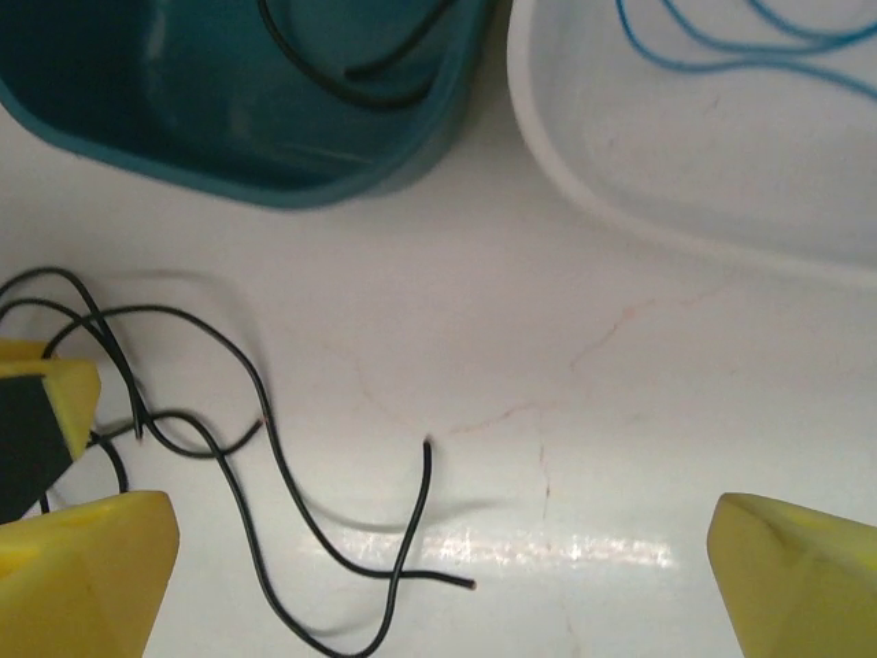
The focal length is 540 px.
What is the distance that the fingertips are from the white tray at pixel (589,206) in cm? Around 8.5 centimetres, I'd say.
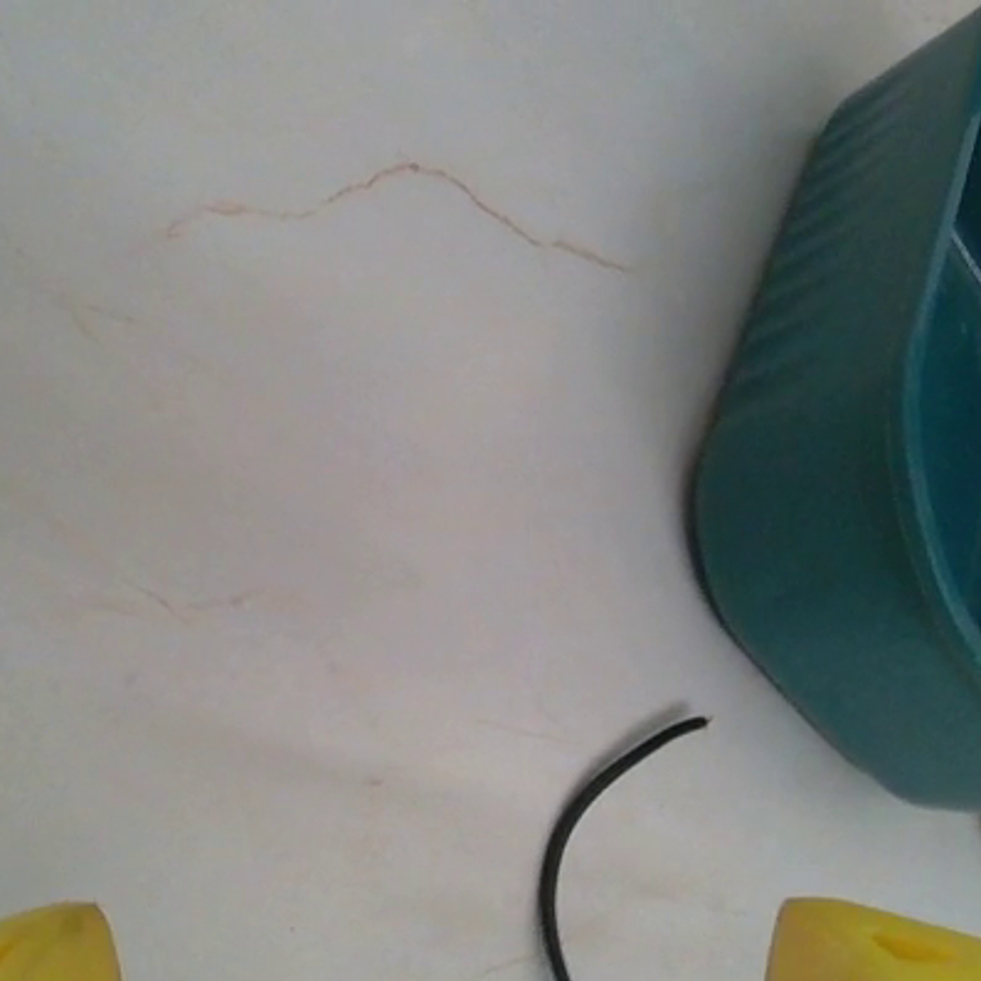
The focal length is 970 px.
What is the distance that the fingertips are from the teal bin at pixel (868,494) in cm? Around 14.5 centimetres, I'd say.
